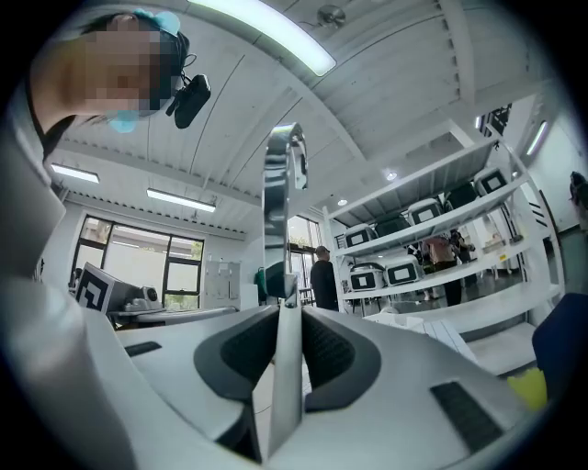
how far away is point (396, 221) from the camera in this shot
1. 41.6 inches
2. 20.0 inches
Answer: 1. 41.6 inches
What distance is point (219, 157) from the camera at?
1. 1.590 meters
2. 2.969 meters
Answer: 1. 1.590 meters
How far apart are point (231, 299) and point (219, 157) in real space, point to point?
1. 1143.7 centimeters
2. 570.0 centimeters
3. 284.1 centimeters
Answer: 3. 284.1 centimeters
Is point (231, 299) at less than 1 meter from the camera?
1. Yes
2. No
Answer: 2. No
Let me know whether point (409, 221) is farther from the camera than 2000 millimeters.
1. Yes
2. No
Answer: 2. No
